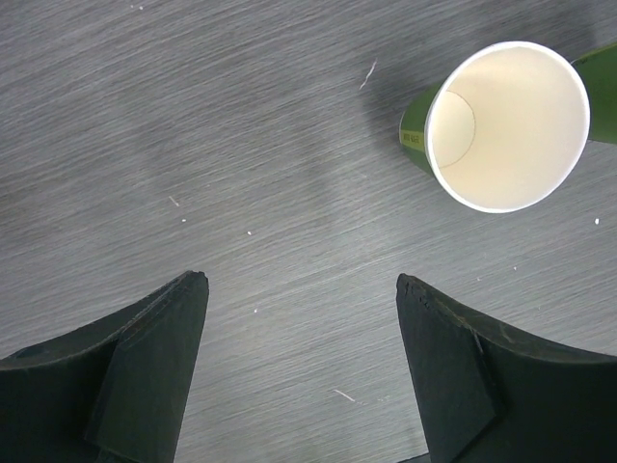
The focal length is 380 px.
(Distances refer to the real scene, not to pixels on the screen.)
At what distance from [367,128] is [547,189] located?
141 mm

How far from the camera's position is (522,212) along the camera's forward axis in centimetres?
32.8

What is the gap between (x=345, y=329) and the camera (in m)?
0.35

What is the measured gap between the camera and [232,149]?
12.02 inches

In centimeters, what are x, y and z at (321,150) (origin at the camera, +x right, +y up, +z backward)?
(1.0, 6.7, -30.8)

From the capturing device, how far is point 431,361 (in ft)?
0.36

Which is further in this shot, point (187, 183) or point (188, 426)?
point (188, 426)

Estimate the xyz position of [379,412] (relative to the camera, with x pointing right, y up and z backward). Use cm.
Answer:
(7.0, -18.0, -37.9)

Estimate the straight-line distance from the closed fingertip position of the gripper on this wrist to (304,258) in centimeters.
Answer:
18.2

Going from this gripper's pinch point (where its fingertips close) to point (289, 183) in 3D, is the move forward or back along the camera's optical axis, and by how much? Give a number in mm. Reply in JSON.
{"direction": "forward", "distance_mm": 165}

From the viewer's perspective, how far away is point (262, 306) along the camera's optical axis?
34.3cm

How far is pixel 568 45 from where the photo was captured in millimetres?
293

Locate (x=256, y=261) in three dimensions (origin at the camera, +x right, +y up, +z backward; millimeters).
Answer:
(-46, -25, -331)

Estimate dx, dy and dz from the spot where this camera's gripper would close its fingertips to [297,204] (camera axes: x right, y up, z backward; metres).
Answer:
(-0.007, 0.042, -0.170)

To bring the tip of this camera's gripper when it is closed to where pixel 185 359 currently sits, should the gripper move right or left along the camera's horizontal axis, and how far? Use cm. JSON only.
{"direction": "left", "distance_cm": 3.7}

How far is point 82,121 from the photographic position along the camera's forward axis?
295 mm

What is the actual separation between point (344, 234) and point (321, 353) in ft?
0.39

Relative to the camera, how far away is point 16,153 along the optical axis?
299 millimetres

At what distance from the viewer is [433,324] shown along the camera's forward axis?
4.18 inches

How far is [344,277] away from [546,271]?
0.609ft

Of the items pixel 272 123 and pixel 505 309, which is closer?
pixel 272 123

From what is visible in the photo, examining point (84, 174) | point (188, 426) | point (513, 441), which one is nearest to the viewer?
point (513, 441)

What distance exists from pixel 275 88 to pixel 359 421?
0.32 m

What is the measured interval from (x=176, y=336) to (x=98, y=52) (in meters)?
0.27

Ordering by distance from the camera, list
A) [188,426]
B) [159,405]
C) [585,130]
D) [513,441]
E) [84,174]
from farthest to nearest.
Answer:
1. [188,426]
2. [84,174]
3. [585,130]
4. [159,405]
5. [513,441]

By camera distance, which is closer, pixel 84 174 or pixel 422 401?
pixel 422 401

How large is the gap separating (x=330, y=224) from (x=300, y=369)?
0.15m
